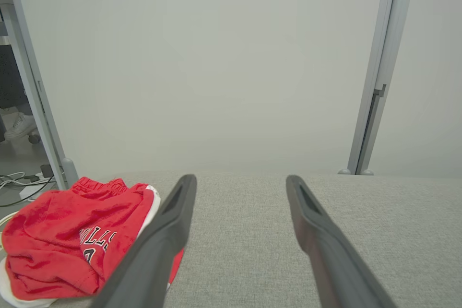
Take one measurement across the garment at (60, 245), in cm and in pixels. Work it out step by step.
True size ≈ 18.5 cm
Opposite edges: (16, 306), (108, 183)
Size in pixels = √((108 - 16)² + (306 - 183)²) = 154 px
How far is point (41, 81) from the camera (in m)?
0.722
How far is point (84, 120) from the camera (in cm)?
76.9
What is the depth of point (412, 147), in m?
0.710
